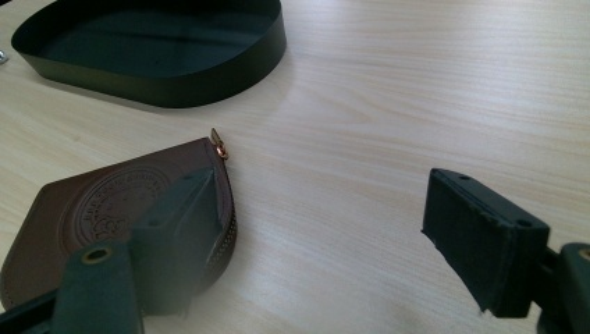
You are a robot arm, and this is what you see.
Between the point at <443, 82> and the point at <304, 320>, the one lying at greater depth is the point at <443, 82>.
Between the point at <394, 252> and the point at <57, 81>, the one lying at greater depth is the point at <57, 81>.
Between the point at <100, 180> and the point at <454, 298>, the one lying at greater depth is the point at <100, 180>.
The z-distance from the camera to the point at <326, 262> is 0.15 m.
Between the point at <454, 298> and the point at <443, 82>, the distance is 0.15 m.
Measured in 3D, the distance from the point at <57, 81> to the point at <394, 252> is 0.33 m.
